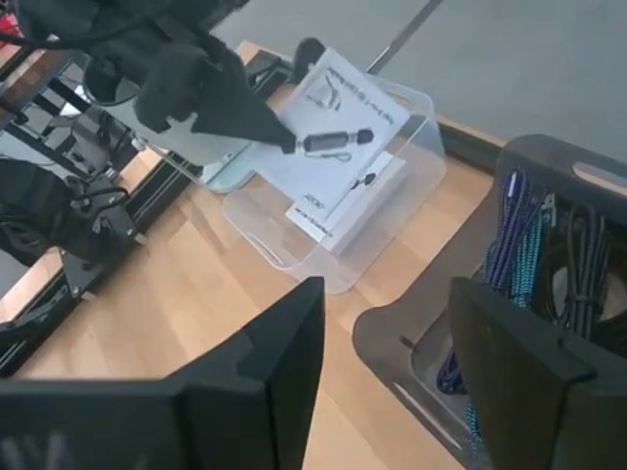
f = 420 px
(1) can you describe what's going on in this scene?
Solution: a robot arm is holding a white printed item over a clear plastic container on a wooden surface. a dark gray bin with bundled cords sits on the right, and the dark fingers of another gripper show at the bottom of the view.
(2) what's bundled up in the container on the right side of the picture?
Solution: cords or cables
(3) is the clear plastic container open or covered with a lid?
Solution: open, no lid on it
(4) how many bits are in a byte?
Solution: eight bits
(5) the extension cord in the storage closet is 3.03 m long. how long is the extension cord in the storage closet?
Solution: the extension cord in the storage closet is 3.03 m long.
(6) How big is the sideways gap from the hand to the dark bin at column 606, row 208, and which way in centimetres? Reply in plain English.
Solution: I'd say 16.7 cm right.
